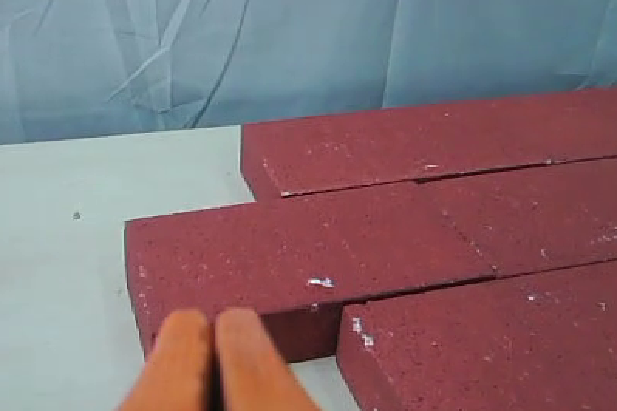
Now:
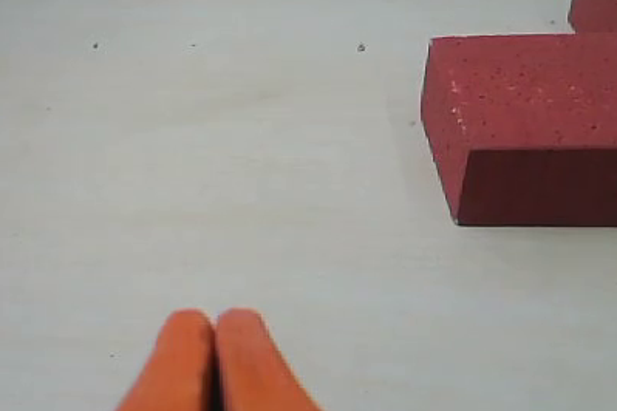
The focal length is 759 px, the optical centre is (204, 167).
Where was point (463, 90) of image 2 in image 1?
[148, 273]
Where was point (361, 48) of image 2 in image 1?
[76, 216]
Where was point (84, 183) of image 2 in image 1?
out of view
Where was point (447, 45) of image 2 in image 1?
[136, 228]
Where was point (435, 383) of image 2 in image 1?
out of view
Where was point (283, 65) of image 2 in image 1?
[8, 243]
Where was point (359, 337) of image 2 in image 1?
out of view
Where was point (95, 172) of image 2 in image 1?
out of view
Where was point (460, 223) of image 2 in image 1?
hidden
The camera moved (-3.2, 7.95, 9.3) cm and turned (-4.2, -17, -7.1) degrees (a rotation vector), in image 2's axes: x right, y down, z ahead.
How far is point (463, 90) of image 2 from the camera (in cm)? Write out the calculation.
Same point in image 1: (148, 273)
Lens distortion: small
Without the rotation = (148, 273) rotated by (4.2, 17, 7.1) degrees = (366, 224)
Parallax in y = 224 - 90 = 134 px
Pixels from centre = 224 - 167 = 57 px
Depth = (focal length × move down - pixels from centre × move ahead) / parallax = (759 × 7.95 - 57 × 9.3) / 134 = (6034.05 - 530.1) / 134 = 5503.95 / 134 = 41.1 cm
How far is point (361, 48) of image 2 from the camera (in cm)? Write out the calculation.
Same point in image 1: (76, 216)
Lens distortion: small
Without the rotation = (76, 216) rotated by (4.2, 17, 7.1) degrees = (301, 158)
Parallax in y = 158 - 48 = 110 px
Pixels from centre = 158 - 167 = -9 px
Depth = (focal length × move down - pixels from centre × move ahead) / parallax = (759 × 7.95 - (-9) × 9.3) / 110 = (6034.05 - (-83.7)) / 110 = 6117.75 / 110 = 55.6 cm
